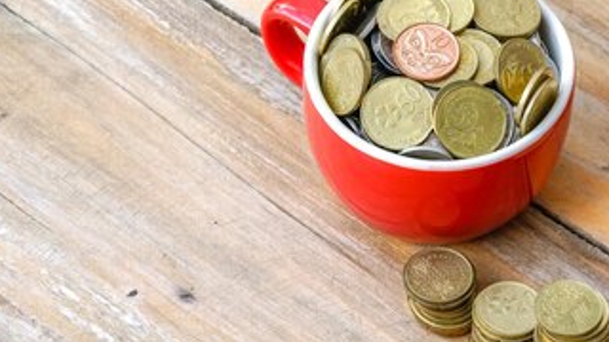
straight-line distance the pile of coin at [438, 63] to the gold coin at [396, 113] = 2.1 cm
the red ceramic cup at [417, 179] depth (from camera) = 75.4 cm
estimated depth of the point at [360, 323] = 79.2 cm
viewer distance to the pile of coin at [438, 63] = 76.6 cm
the white interior of cup at [440, 166] distance to camera = 75.0 cm
the gold coin at [396, 113] depth (from camera) = 75.9 cm
true distance the point at [360, 323] to the white interior of cup at [440, 166] = 7.1 cm
